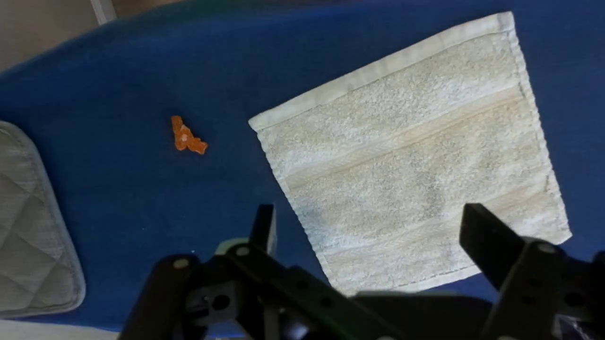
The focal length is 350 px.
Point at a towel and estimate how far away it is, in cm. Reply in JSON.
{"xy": [416, 170], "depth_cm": 32.2}
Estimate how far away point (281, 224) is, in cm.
34.5
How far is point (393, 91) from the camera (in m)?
0.300
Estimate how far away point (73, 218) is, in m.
0.349
